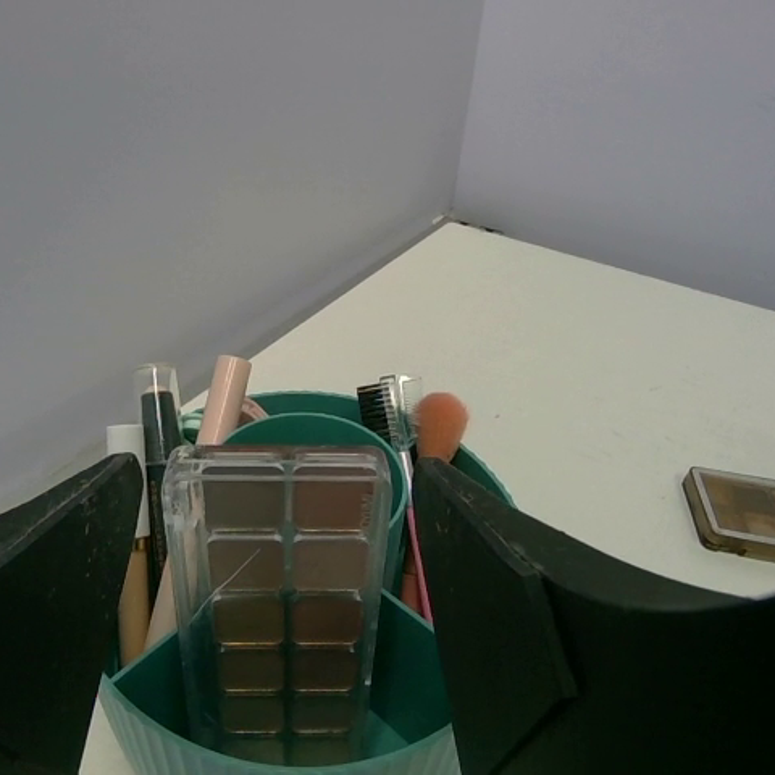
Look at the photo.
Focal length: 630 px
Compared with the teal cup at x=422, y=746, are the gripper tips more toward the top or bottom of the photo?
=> The gripper tips are closer to the top edge than the teal cup at x=422, y=746.
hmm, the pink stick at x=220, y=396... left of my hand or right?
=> It's left for the pink stick at x=220, y=396.
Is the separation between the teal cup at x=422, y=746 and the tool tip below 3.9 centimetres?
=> no
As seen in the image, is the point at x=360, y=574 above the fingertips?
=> No.
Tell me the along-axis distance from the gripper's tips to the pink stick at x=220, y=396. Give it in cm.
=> Around 6.3 centimetres to go.
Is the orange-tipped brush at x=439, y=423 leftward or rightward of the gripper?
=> Right, that's it.
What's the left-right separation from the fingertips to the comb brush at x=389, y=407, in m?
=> From here, 0.039 metres to the right.
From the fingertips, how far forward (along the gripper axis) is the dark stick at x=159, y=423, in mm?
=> Close to 61 millimetres.
